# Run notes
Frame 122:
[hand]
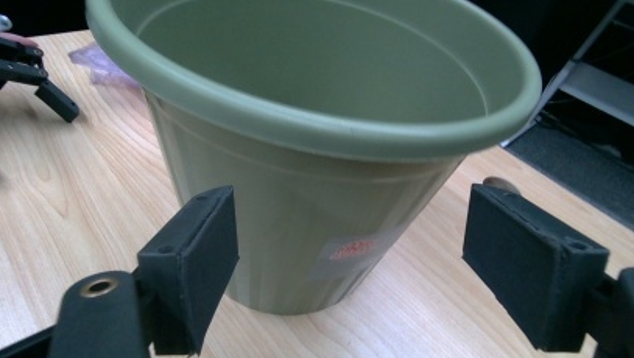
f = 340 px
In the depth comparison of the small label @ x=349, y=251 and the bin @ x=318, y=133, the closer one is the bin.
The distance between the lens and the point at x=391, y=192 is 145 mm.
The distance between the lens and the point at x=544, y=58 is 1608 mm.
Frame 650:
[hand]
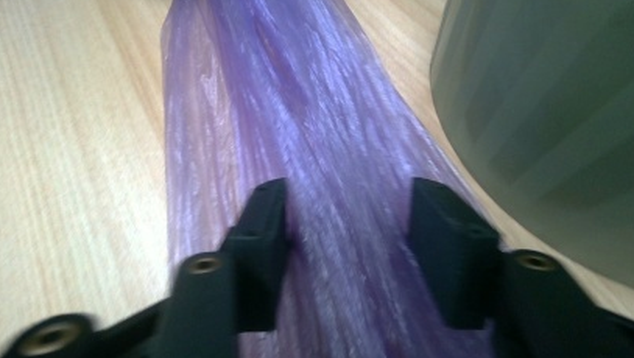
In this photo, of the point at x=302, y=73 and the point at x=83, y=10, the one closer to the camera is the point at x=302, y=73.
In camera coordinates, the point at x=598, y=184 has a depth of 84 mm.
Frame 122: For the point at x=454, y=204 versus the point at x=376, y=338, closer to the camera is the point at x=376, y=338.
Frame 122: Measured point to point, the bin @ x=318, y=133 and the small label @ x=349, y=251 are 90 mm apart.
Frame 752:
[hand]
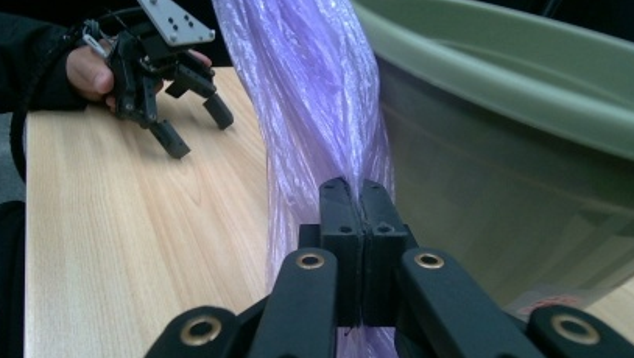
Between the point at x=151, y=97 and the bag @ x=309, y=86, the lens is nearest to the bag @ x=309, y=86.
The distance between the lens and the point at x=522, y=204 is 121 mm.
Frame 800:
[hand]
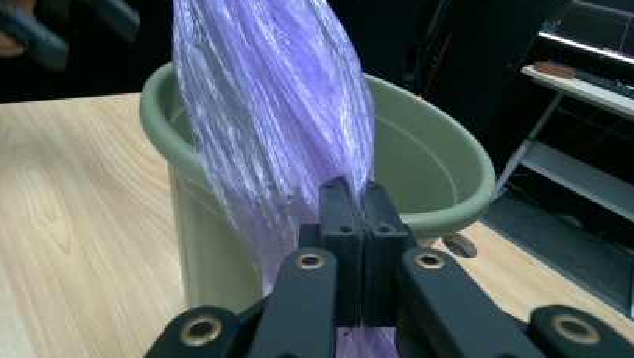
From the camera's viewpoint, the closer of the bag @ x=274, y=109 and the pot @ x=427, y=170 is the bag.
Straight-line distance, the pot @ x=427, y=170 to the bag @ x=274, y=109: 177 mm.
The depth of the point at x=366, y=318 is 82 mm.
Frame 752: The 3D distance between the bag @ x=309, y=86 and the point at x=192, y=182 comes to 240 mm.
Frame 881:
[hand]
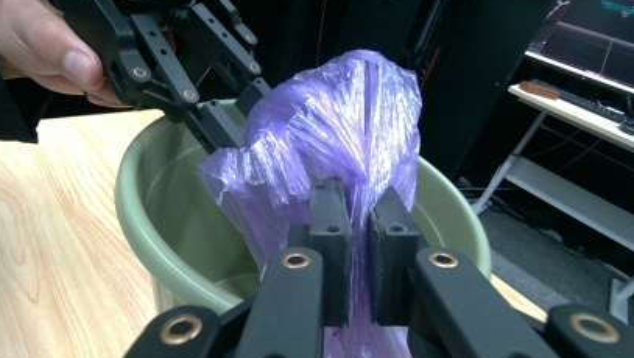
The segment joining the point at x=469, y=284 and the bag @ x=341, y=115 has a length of 72 mm.
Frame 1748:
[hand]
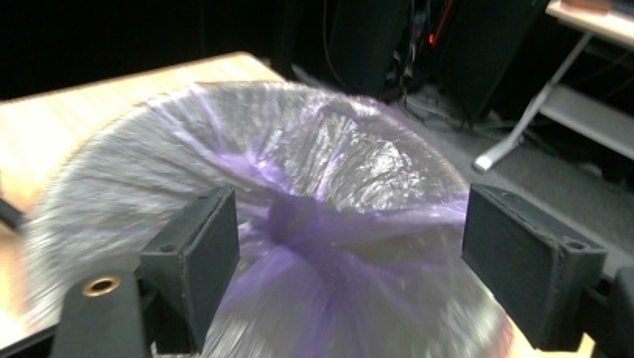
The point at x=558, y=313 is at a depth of 67 mm.
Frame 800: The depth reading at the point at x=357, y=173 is 115 mm.
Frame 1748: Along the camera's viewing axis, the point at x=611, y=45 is 1425 mm out.
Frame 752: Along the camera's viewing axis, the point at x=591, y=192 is 108 mm out.
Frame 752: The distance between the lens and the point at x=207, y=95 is 397 mm.
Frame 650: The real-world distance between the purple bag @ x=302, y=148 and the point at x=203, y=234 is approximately 37 mm.
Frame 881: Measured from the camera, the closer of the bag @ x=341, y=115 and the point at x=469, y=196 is the bag @ x=341, y=115.
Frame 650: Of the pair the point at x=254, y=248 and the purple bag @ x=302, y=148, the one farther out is the purple bag @ x=302, y=148.
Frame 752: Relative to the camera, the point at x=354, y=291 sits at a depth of 80 mm.
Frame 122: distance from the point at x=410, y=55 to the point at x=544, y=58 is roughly 1780 mm
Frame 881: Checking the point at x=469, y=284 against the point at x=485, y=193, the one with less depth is the point at x=469, y=284.
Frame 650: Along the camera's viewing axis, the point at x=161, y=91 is 132 mm out.
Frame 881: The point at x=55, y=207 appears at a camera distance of 379 mm.
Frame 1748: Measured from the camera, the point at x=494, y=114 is 1903 mm away.
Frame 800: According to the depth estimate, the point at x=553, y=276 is 454 mm from the camera.
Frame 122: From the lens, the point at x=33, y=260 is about 252 mm away.
